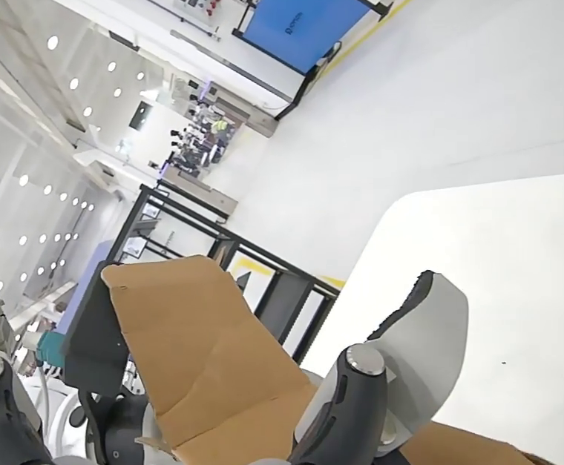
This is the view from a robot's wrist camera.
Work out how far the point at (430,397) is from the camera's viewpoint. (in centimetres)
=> 8.9
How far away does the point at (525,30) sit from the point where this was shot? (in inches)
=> 70.1
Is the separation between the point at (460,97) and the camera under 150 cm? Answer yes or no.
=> No
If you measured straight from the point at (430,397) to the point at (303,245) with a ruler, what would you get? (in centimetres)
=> 233.4
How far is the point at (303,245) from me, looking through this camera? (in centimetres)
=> 242.0
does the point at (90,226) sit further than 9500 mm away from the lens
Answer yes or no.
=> No
